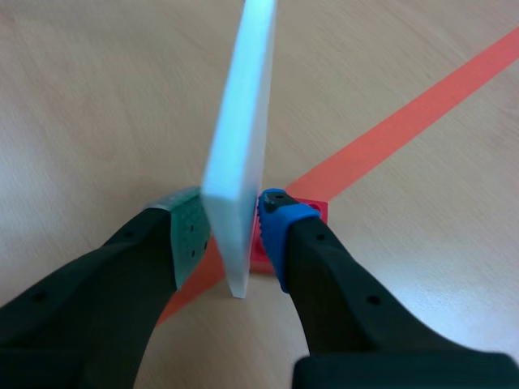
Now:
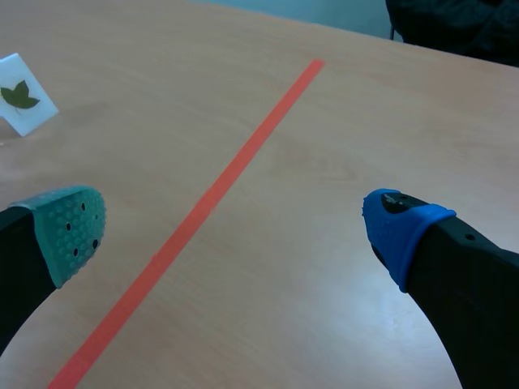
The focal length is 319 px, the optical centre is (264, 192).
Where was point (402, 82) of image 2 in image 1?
out of view
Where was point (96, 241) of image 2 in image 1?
on the gripper
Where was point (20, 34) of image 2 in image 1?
out of view
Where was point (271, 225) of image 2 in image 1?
[478, 234]
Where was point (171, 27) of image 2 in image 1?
out of view
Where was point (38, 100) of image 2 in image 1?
out of view
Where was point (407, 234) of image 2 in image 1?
on the gripper
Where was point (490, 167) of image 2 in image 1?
out of view
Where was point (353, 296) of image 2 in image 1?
out of view
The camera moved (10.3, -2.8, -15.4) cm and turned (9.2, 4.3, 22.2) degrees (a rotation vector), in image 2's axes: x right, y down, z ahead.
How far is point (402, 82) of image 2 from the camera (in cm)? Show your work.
In image 1: out of view, so can't triangulate
Depth ~ 45.2 cm
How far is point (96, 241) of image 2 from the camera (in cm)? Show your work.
In image 1: it moves with the camera, so can't triangulate
Depth ~ 10.5 cm
